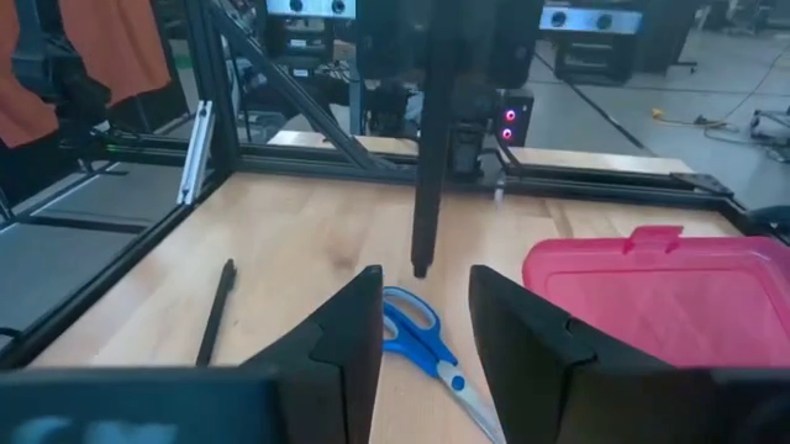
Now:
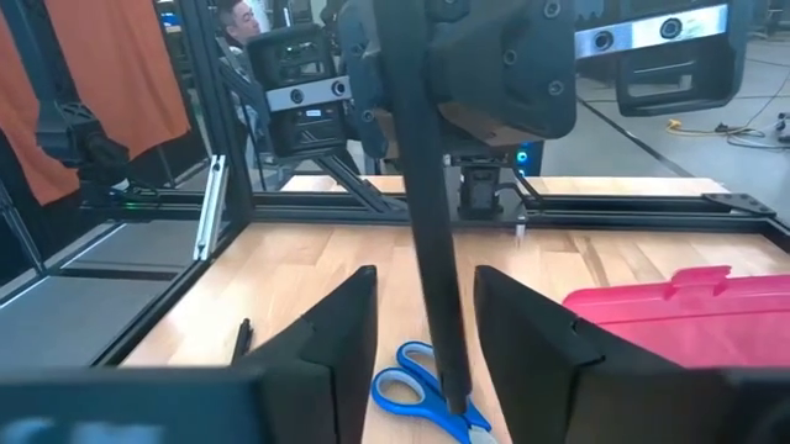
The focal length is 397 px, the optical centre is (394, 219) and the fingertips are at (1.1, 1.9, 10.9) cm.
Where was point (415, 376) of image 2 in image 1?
[390, 316]
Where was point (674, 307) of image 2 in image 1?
[631, 261]
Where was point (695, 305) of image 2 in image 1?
[649, 260]
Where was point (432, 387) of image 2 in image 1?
[406, 327]
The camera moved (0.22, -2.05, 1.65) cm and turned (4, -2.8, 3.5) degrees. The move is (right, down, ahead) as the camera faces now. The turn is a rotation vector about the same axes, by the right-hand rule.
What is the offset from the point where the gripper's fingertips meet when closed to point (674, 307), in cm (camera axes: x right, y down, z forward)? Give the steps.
Match in image 1: (631, 261)
Lens distortion: small
Corrected for the turn = (631, 261) rotated by (-4, 2.8, -3.5) degrees = (663, 275)
Disparity in y = 275 - 307 = -32 px
Pixels from centre = 275 - 219 = 56 px
Depth = (focal length * move down - pixels from centre * move ahead) / disparity = (397 * (-2.05) - 56 * 1.65) / (-32) = (-813.85 - 92.4) / (-32) = -906.25 / (-32) = 28.3 cm
Right of the camera ~ 20.3 cm
Down from the camera ~ 6.4 cm
Offset = (right, down, depth) - fingertips = (20.3, 6.4, 28.3) - (1.1, 1.9, 10.9) = (19.2, 4.5, 17.4) cm
Between the fingers? no
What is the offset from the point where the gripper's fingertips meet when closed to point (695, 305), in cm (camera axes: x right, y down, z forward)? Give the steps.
Match in image 1: (649, 260)
Lens distortion: small
Corrected for the turn = (649, 260) rotated by (-4, 2.8, -3.5) degrees = (683, 273)
Disparity in y = 273 - 305 = -32 px
Pixels from centre = 273 - 219 = 54 px
Depth = (focal length * move down - pixels from centre * move ahead) / disparity = (397 * (-2.05) - 54 * 1.65) / (-32) = (-813.85 - 89.1) / (-32) = -902.95 / (-32) = 28.2 cm
Right of the camera ~ 21.8 cm
Down from the camera ~ 6.2 cm
Offset = (right, down, depth) - fingertips = (21.8, 6.2, 28.2) - (1.1, 1.9, 10.9) = (20.7, 4.3, 17.3) cm
Between the fingers? no
